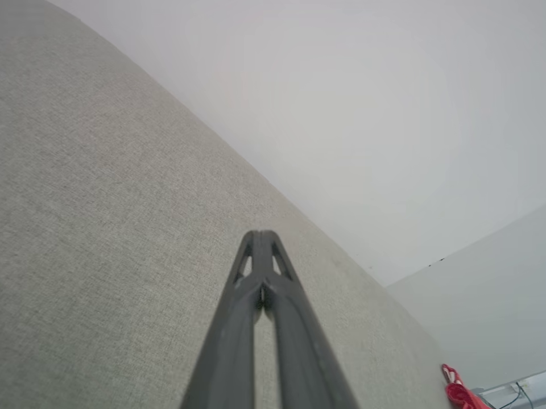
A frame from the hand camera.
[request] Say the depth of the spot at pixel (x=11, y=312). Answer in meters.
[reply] Roughly 0.131 m
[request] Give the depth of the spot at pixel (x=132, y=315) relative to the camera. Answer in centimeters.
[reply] Roughly 17.1 cm
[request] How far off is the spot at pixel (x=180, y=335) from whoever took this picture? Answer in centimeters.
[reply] Roughly 18.7 cm
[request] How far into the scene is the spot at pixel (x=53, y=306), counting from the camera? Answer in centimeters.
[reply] Roughly 14.5 cm
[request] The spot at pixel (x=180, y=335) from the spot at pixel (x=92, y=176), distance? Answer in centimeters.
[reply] Roughly 13.4 cm
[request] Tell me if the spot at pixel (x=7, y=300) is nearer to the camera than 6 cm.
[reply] No
